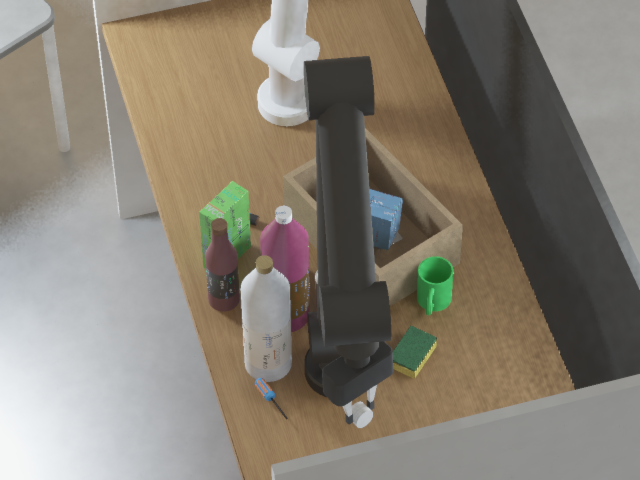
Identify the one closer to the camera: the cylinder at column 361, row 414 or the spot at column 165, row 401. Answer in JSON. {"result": "cylinder at column 361, row 414"}
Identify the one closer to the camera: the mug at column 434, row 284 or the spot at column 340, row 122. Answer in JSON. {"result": "spot at column 340, row 122"}
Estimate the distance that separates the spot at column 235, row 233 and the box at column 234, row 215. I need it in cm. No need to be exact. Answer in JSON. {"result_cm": 6}
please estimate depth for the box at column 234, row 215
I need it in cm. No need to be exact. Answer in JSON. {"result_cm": 434}
